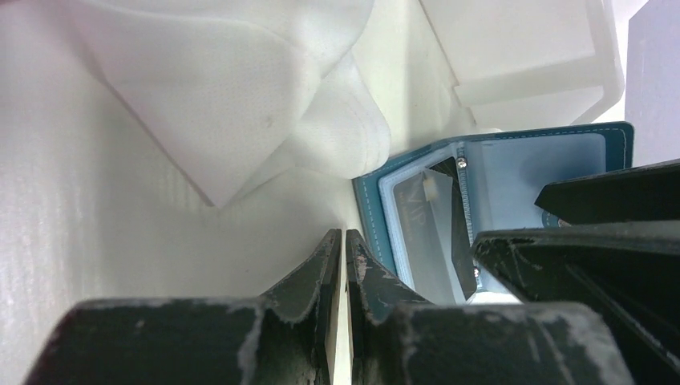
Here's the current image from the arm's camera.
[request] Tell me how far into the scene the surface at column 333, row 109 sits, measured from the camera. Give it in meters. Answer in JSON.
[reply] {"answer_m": 0.134}
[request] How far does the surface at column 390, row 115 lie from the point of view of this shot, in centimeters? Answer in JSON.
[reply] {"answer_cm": 17.1}
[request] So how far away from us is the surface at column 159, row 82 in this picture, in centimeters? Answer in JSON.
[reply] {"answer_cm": 9.3}
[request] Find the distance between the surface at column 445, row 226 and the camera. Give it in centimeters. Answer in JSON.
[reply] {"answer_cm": 18.4}
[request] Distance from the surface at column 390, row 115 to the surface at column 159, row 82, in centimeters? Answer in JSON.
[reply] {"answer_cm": 10.6}
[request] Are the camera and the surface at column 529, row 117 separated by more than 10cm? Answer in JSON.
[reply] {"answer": true}
